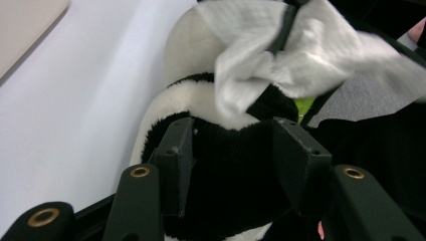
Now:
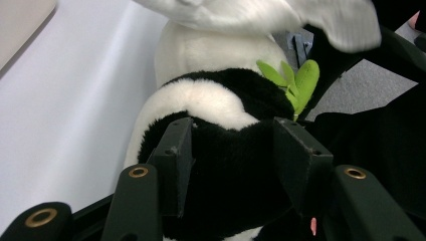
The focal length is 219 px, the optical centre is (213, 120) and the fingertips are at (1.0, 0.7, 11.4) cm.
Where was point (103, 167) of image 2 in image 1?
[107, 166]
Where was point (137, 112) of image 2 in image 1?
[142, 113]
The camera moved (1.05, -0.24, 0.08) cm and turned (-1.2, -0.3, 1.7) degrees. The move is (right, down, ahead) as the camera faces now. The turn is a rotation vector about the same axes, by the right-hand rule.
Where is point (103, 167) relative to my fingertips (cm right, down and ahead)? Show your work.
In image 1: (107, 166)
Lens distortion: small
With the camera's turn undone = (107, 166) rotated by (1.2, 0.3, -1.7) degrees = (110, 164)
Parallax in x = 110 − 103 = 7 px, too small to triangulate
Depth ≈ 21.5 cm
Right of the camera = (x − centre x) × depth / focal length = (103 − 213) × 21.5 / 219 = -10.8 cm
Down from the camera = (y − centre y) × depth / focal length = (167 − 120) × 21.5 / 219 = 4.6 cm
Offset = (right, down, depth) − fingertips = (-10.8, 4.6, 21.5) − (1.0, 0.7, 11.4) = (-11.8, 3.9, 10.1) cm
Between the fingers? no
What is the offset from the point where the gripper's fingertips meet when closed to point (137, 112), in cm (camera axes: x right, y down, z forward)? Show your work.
In image 1: (142, 113)
Lens distortion: small
With the camera's turn undone = (142, 113) rotated by (1.2, 0.3, -1.7) degrees = (143, 111)
Parallax in x = 143 − 137 = 6 px, too small to triangulate
Depth ≈ 24.9 cm
Right of the camera = (x − centre x) × depth / focal length = (137 − 213) × 24.9 / 219 = -8.6 cm
Down from the camera = (y − centre y) × depth / focal length = (112 − 120) × 24.9 / 219 = -0.9 cm
Offset = (right, down, depth) − fingertips = (-8.6, -0.9, 24.9) − (1.0, 0.7, 11.4) = (-9.6, -1.6, 13.5) cm
Between the fingers? no
